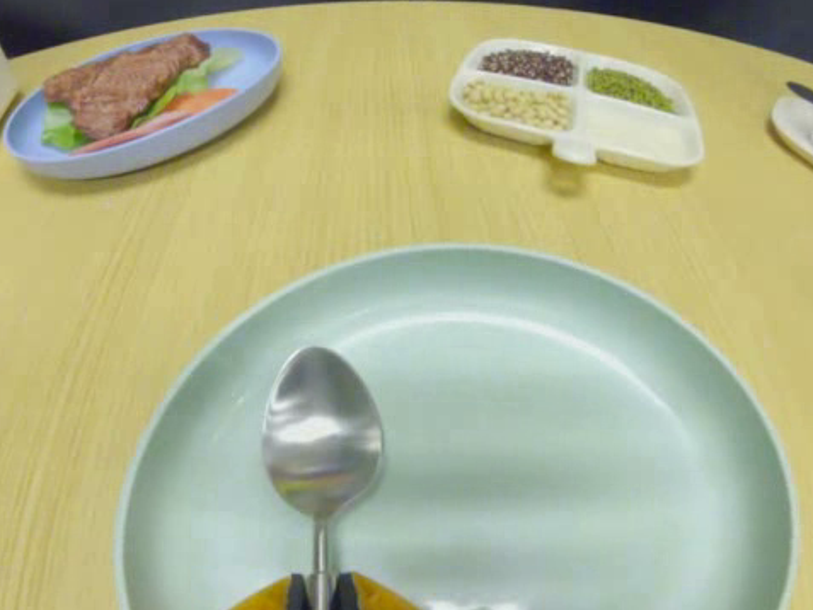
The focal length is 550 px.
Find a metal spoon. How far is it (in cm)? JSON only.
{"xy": [322, 416], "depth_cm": 16.7}
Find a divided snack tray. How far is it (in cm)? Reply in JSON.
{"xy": [634, 135], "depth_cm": 26.7}
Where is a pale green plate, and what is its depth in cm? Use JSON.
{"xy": [573, 518], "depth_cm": 15.2}
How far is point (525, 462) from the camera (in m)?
0.17
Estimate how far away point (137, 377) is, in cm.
20.1
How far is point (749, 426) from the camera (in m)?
0.14
